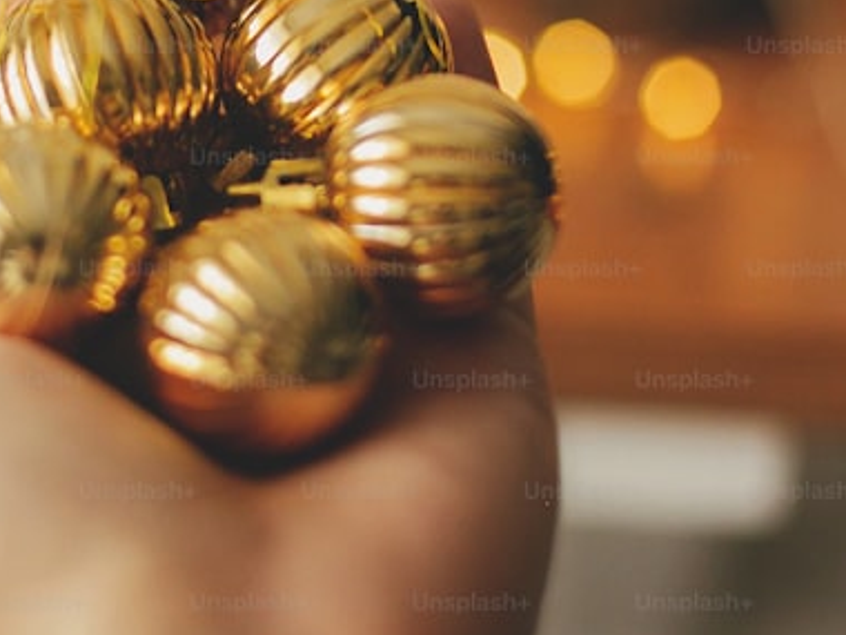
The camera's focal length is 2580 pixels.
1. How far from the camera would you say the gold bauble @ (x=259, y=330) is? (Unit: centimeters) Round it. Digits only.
29
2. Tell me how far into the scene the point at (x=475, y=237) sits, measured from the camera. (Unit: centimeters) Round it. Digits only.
31
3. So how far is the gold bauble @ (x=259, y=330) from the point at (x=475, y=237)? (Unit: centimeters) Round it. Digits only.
3
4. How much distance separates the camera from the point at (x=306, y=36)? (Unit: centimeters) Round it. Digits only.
32
